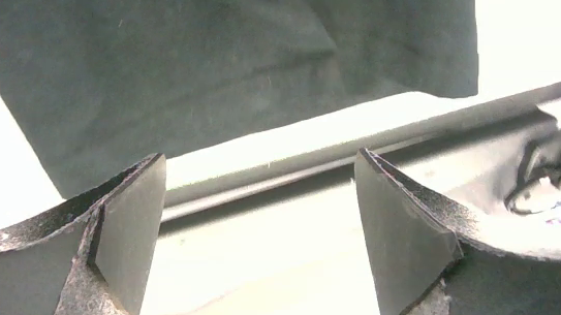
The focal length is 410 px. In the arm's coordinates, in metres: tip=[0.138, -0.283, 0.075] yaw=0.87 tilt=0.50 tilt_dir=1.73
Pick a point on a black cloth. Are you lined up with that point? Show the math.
Black cloth: pixel (170, 8)
Going straight down, the gripper lands at: (214, 88)
Error right in the image: about -0.017 m
Error up in the image: about 0.043 m
Image right, in the arm's axes = (cos(yaw), sin(yaw)) = (cos(0.87), sin(0.87)) = (0.645, 0.764)
Image up, in the arm's axes = (-sin(yaw), cos(yaw)) = (-0.764, 0.645)
Move = error right * image right + error up * image up = -0.017 * (0.645, 0.764) + 0.043 * (-0.764, 0.645) = (-0.044, 0.015) m
New position = tip + move = (0.138, -0.283) + (-0.044, 0.015) = (0.094, -0.268) m
Distance to move = sqrt((-0.044)^2 + 0.015^2) = 0.046 m
Lined up (within 0.02 m)? 0.046 >= 0.02, so no
